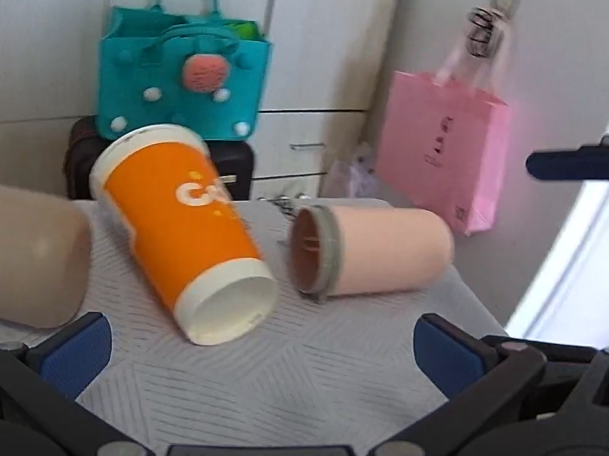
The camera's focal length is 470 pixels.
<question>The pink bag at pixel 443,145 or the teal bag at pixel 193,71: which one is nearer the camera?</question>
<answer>teal bag</answer>
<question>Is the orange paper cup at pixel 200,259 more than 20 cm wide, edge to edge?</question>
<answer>No</answer>
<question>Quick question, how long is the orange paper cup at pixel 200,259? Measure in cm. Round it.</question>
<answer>15</answer>
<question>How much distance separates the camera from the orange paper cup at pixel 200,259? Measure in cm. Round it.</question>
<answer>24</answer>
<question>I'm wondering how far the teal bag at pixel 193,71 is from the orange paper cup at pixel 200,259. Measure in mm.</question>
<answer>553</answer>
